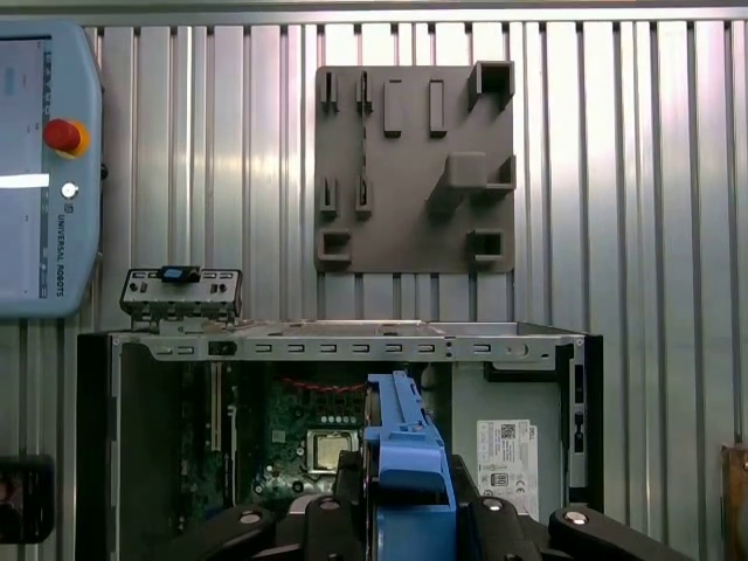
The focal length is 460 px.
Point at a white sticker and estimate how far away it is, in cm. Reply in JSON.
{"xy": [508, 449], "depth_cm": 32.4}
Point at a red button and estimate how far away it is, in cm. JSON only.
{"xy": [62, 137], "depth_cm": 42.6}
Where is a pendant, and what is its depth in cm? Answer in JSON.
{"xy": [35, 175], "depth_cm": 44.8}
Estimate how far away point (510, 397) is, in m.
0.325
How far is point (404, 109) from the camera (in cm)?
47.6
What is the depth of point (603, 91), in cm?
49.1
